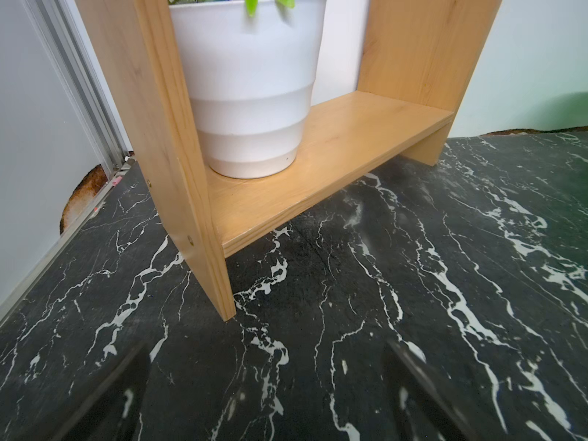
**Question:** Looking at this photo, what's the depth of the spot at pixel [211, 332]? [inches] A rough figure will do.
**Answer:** 8 in, roughly.

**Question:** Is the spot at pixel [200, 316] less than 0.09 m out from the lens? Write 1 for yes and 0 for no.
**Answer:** 0

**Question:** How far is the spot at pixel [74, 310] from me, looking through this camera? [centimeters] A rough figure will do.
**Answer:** 21 cm.

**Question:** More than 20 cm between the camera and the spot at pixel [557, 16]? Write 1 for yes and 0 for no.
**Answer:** 1

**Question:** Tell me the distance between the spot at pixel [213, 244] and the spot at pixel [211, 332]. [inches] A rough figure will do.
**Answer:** I get 3 in.

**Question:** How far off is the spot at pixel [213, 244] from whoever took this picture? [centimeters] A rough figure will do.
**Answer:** It's about 15 cm away.

